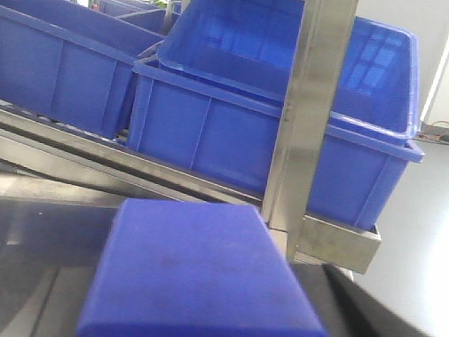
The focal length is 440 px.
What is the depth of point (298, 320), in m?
0.074
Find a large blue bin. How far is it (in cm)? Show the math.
Location: (197, 315)
Edges: (86, 301), (308, 301)
Apparent size = 308 − 86 = 222 px
True size ≈ 3.9 cm
Distance from the camera = focal length × true size / apparent size = 440 × 3.9 / 222 = 7.7 cm
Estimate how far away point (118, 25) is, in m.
0.918
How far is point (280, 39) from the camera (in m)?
0.984
